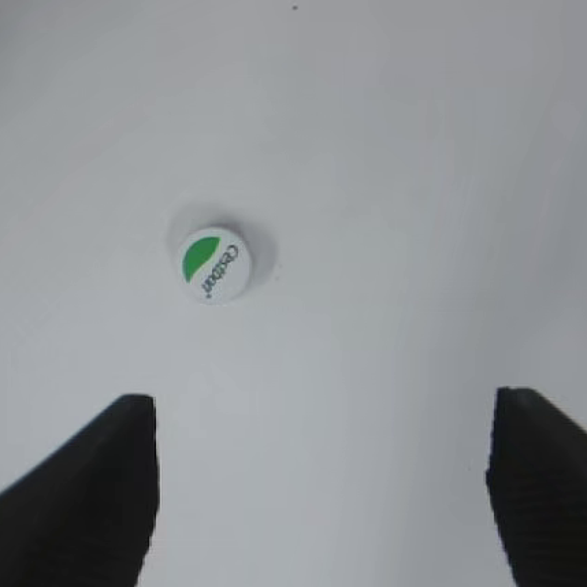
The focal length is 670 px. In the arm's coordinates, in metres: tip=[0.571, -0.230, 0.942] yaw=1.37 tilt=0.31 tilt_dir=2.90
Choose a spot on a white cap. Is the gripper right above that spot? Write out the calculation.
White cap: at (214, 256)
Going straight down, the gripper lands at: (314, 321)
Error right in the image ≈ -0.039 m
Error up in the image ≈ 0.028 m
Image right, in the arm's axes = (cos(yaw), sin(yaw)) = (cos(1.37), sin(1.37)) = (0.199, 0.980)
Image up, in the arm's axes = (-sin(yaw), cos(yaw)) = (-0.980, 0.199)
Move = error right × image right + error up × image up = -0.039 × (0.199, 0.980) + 0.028 × (-0.980, 0.199) = (-0.035, -0.033) m
New position = tip + move = (0.571, -0.230) + (-0.035, -0.033) = (0.536, -0.263) m
Length of the move = √((-0.035)² + (-0.033)²) = 0.048 m
Lined up (within 0.02 m)? 0.048 ≥ 0.02, so no
